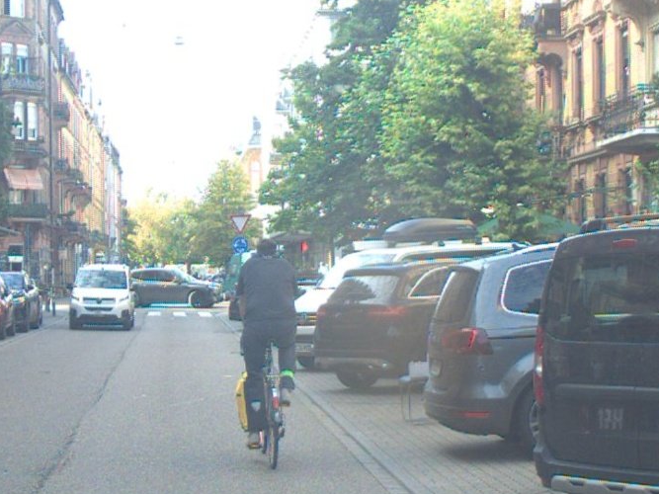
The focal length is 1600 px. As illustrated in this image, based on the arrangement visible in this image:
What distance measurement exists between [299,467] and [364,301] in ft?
25.6

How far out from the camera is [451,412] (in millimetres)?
13165

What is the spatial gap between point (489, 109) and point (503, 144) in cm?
114

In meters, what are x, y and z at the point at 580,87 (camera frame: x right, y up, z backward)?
(7.49, 4.57, -48.62)

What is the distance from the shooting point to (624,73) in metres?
43.9

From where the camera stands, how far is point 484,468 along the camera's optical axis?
503 inches

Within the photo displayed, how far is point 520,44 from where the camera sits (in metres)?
45.3

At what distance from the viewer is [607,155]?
44977 mm

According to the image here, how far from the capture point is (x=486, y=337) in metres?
13.2

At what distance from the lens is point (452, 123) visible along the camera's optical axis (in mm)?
43950

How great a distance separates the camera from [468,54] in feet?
142

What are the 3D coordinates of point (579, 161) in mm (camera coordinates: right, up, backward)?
(7381, 2398, -47942)

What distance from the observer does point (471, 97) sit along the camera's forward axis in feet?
145

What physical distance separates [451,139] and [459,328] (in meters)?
30.6

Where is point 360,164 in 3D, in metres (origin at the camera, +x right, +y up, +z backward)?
(1.05, 2.74, -55.96)
